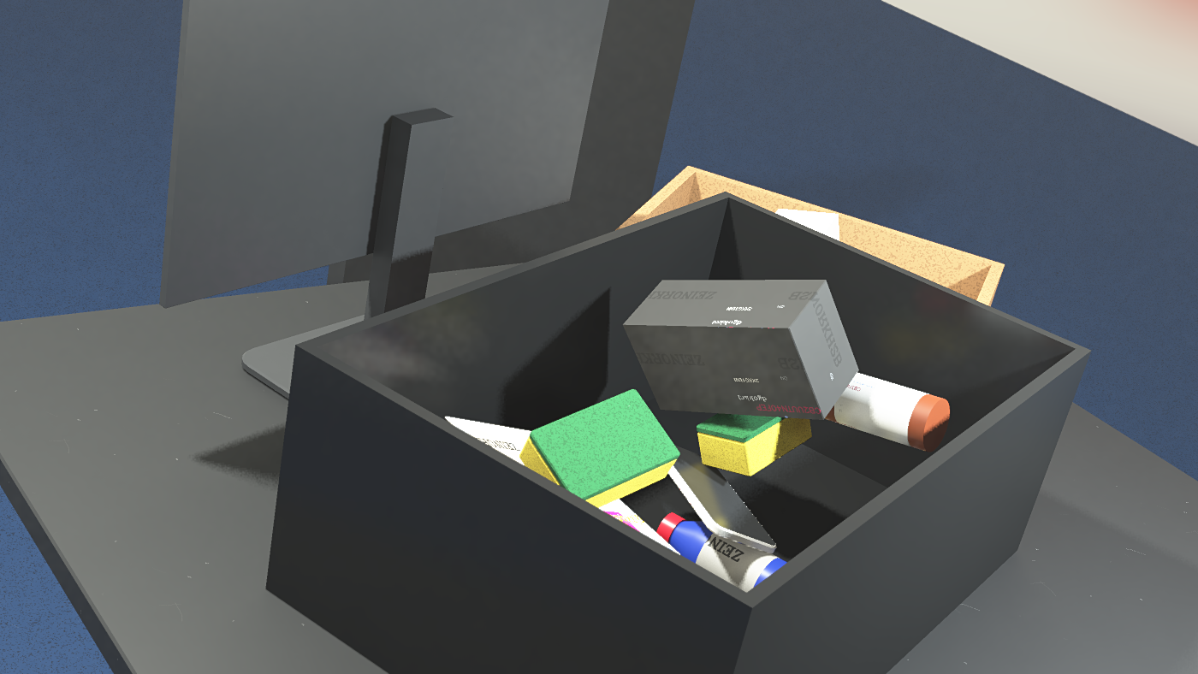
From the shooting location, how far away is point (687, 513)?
1.48 m

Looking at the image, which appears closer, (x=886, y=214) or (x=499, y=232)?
(x=499, y=232)

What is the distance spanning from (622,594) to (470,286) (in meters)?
0.36

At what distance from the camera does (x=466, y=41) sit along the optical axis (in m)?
1.50

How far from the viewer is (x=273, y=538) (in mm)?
1241

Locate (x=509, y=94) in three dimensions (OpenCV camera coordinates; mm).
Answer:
(-89, -240, 1584)

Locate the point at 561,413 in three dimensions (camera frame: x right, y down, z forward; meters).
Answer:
(-0.035, 0.073, 1.518)

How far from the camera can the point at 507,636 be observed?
1116mm

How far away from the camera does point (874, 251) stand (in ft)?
6.30

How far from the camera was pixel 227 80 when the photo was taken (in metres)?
1.29

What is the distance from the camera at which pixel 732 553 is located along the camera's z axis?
1348mm

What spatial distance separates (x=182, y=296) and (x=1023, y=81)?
557.1 cm

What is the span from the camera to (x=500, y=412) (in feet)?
4.67

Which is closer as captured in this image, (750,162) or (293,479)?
(293,479)

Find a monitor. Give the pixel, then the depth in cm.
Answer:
(364, 138), 144.9 cm

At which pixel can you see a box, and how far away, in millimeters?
(743, 347), 1355 millimeters

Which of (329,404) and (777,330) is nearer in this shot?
(329,404)

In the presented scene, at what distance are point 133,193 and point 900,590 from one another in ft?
9.74

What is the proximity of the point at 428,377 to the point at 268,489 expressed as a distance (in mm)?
196
